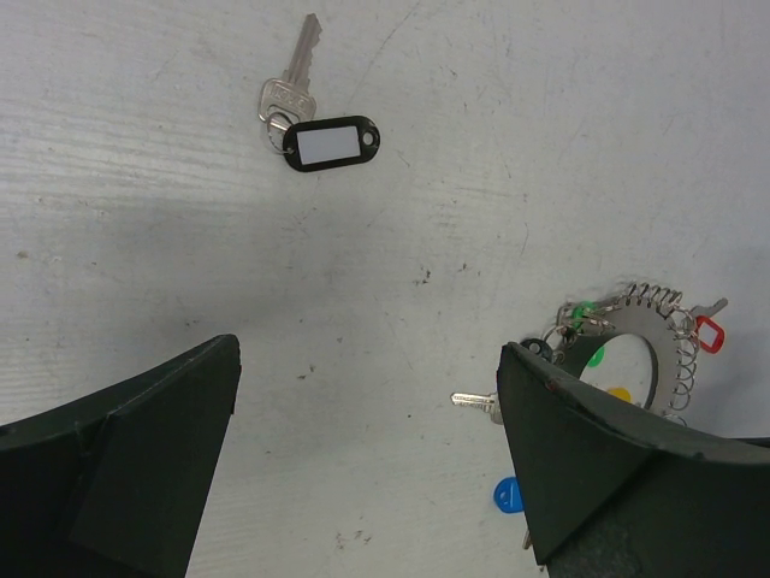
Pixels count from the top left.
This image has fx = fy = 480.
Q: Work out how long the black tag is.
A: 0.047 metres
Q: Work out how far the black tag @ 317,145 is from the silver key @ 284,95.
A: 0.025 metres
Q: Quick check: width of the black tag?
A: 0.021 metres
